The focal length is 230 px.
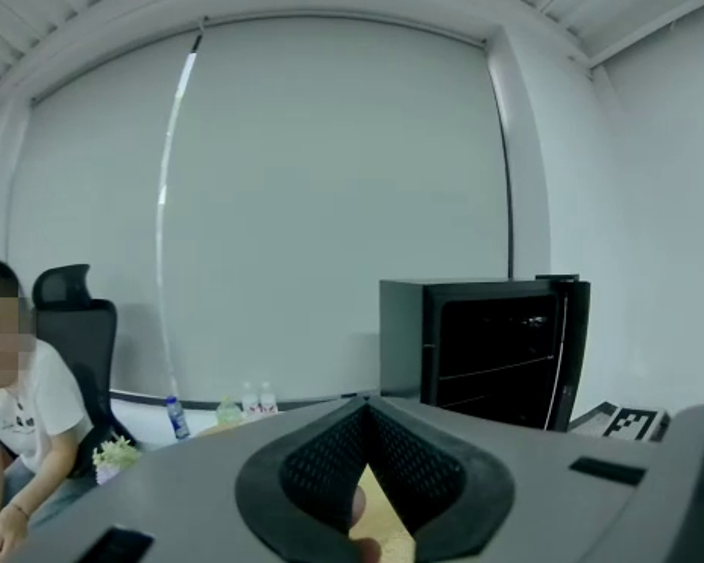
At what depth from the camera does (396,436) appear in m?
0.080

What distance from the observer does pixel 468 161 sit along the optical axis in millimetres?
1033

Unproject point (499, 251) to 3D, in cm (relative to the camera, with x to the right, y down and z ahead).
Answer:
(78.2, -16.4, 108.1)

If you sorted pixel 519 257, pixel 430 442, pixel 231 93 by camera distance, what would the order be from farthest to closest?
1. pixel 519 257
2. pixel 231 93
3. pixel 430 442

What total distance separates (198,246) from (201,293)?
0.204 metres

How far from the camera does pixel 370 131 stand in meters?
0.961

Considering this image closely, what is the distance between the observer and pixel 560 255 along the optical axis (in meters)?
0.884

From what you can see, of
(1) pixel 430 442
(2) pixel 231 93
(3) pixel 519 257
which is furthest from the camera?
(3) pixel 519 257

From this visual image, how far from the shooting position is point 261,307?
934mm

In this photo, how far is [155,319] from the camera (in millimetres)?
870

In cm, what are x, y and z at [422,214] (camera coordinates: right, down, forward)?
(32.4, -31.0, 101.0)

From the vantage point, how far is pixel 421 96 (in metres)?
0.985

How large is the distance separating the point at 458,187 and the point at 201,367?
58.97 inches

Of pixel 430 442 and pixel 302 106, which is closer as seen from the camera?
pixel 430 442

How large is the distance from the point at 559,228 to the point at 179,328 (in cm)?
185.2

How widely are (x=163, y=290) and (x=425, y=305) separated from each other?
43.06 inches

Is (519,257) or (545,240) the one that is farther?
(519,257)

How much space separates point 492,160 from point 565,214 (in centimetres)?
48.4

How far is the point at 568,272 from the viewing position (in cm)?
89.4

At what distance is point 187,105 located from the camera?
0.842 m

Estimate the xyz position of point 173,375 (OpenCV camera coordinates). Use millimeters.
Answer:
(-846, 440, 887)

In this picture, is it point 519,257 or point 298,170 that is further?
point 519,257

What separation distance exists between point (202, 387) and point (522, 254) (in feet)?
5.691
